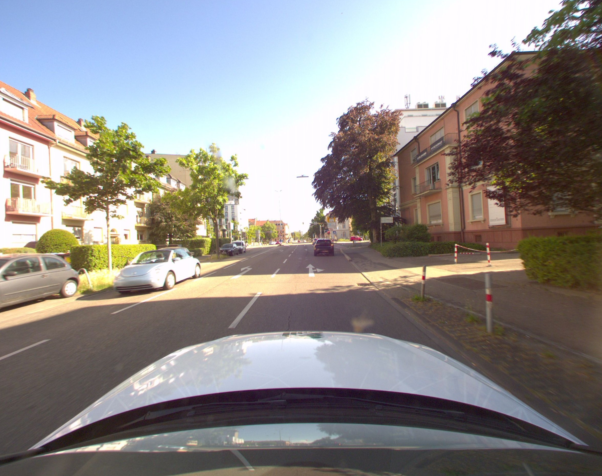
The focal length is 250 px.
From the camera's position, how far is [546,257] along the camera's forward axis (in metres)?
5.80

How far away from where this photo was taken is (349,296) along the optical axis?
264 inches

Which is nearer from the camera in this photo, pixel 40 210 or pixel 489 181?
pixel 489 181

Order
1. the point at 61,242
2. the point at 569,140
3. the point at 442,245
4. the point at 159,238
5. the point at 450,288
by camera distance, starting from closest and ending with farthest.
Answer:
the point at 569,140, the point at 450,288, the point at 442,245, the point at 61,242, the point at 159,238

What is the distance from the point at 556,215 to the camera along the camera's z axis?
1466 cm

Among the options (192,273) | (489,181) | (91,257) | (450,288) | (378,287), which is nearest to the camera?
(489,181)

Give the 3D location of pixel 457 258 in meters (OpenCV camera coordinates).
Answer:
(8.46, 1.08, 13.49)

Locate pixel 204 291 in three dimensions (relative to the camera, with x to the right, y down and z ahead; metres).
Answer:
(-3.01, 1.64, 7.74)

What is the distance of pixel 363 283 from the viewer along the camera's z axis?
28.7 feet

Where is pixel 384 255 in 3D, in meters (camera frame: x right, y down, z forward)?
(5.95, 1.21, 17.78)

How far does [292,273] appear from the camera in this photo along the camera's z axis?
11265 mm

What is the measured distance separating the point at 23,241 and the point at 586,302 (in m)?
29.0

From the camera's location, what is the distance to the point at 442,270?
960cm

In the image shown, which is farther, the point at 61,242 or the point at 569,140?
the point at 61,242

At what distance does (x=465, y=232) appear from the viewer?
1943 cm

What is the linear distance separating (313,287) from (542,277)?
5810 mm

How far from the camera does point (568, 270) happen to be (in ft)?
18.1

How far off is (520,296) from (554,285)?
41.9 inches

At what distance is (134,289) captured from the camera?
8.81 meters

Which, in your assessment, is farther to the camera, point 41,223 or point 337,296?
point 41,223

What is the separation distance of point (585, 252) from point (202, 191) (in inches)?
967

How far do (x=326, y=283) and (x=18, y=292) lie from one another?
8.65 meters

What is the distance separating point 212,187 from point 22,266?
16866mm
